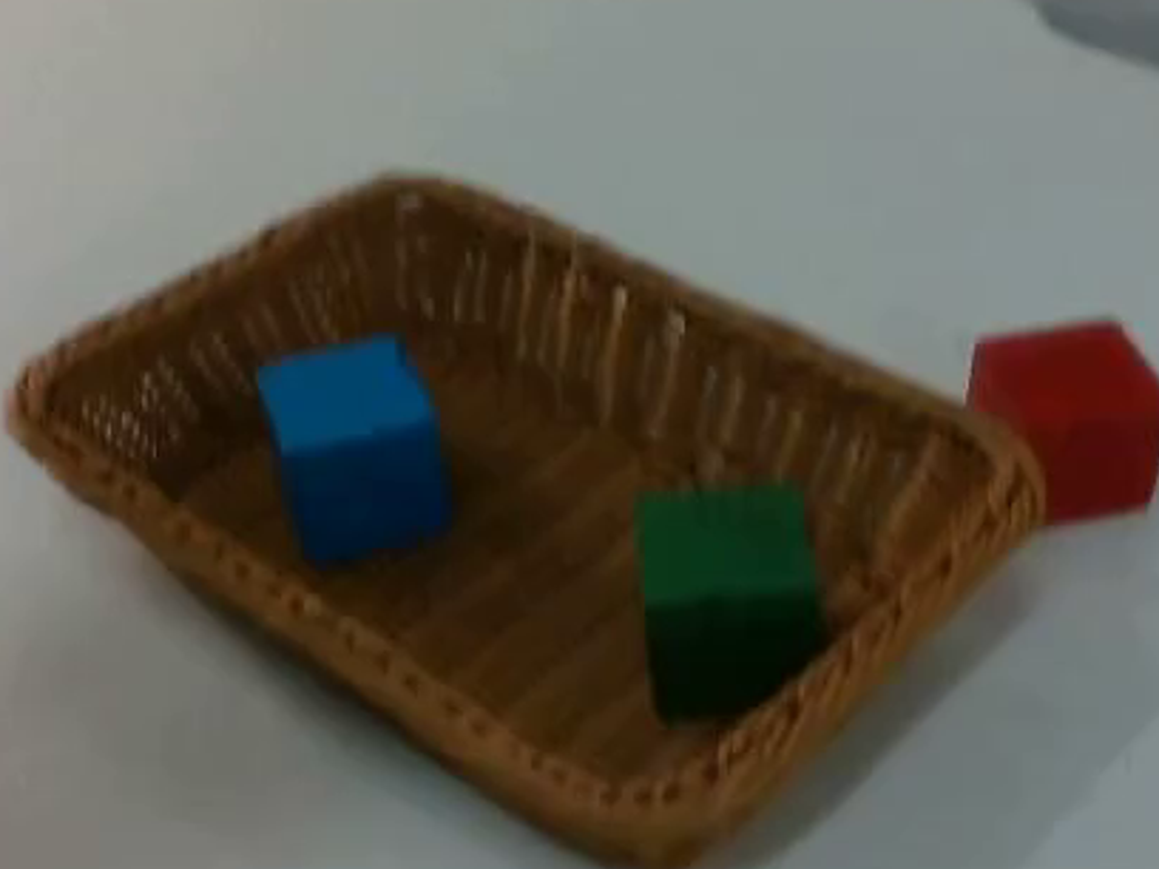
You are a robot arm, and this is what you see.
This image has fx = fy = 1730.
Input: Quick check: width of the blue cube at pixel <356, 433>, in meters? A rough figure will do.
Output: 0.05
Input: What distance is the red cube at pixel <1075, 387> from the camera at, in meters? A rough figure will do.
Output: 0.55
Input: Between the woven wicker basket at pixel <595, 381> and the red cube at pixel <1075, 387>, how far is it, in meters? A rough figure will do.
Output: 0.16
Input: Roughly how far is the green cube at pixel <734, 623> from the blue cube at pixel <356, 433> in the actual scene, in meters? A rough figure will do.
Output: 0.14
